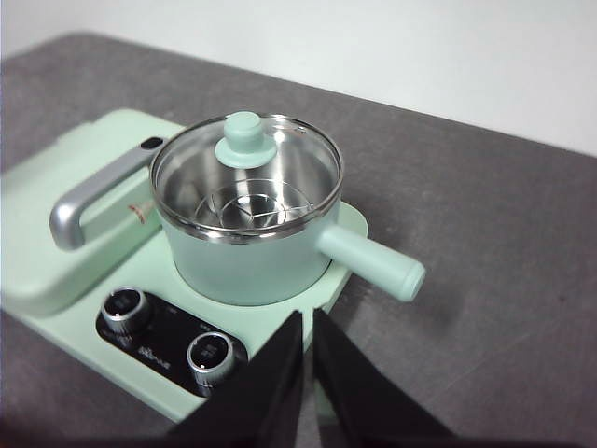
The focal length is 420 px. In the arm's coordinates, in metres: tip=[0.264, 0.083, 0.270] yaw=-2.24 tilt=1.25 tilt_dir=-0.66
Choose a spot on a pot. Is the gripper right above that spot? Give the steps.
Pot: at (274, 200)
Where the gripper would land: below the picture
Offset right in the picture: about -0.032 m
Offset up in the picture: about 0.235 m
Picture right, in the arm's axes = (cos(yaw), sin(yaw)) = (cos(-2.24), sin(-2.24)) = (-0.620, -0.784)
Picture up, in the arm's axes = (-sin(yaw), cos(yaw)) = (0.784, -0.620)
Move = offset right * picture right + offset up * picture up = -0.032 * (-0.620, -0.784) + 0.235 * (0.784, -0.620) = (0.204, -0.121) m
Target = tip + move = (0.264, 0.083) + (0.204, -0.121) = (0.468, -0.038) m
Length of the move = sqrt(0.204^2 + (-0.121)^2) = 0.237 m
Lined up (within 0.02 m)? 0.237 >= 0.02, so no
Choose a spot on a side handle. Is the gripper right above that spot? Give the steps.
Side handle: at (65, 215)
Where the gripper would land: below the picture
Offset right in the picture: about -0.193 m
Offset up in the picture: about 0.186 m
Picture right, in the arm's axes = (cos(yaw), sin(yaw)) = (cos(-2.24), sin(-2.24)) = (-0.620, -0.784)
Picture up, in the arm's axes = (-sin(yaw), cos(yaw)) = (0.784, -0.620)
Move = offset right * picture right + offset up * picture up = -0.193 * (-0.620, -0.784) + 0.186 * (0.784, -0.620) = (0.265, 0.036) m
Target = tip + move = (0.264, 0.083) + (0.265, 0.036) = (0.529, 0.119) m
Length of the move = sqrt(0.265^2 + 0.036^2) = 0.267 m
Lined up (within 0.02 m)? 0.267 >= 0.02, so no
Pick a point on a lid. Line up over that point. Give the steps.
Lid: at (243, 177)
Where the gripper would land: below the picture
Offset right in the picture: about -0.057 m
Offset up in the picture: about 0.234 m
Picture right, in the arm's axes = (cos(yaw), sin(yaw)) = (cos(-2.24), sin(-2.24)) = (-0.620, -0.784)
Picture up, in the arm's axes = (-sin(yaw), cos(yaw)) = (0.784, -0.620)
Move = offset right * picture right + offset up * picture up = -0.057 * (-0.620, -0.784) + 0.234 * (0.784, -0.620) = (0.219, -0.100) m
Target = tip + move = (0.264, 0.083) + (0.219, -0.100) = (0.483, -0.017) m
Length of the move = sqrt(0.219^2 + (-0.100)^2) = 0.241 m
Already lined up (within 0.02 m)? 0.241 >= 0.02, so no
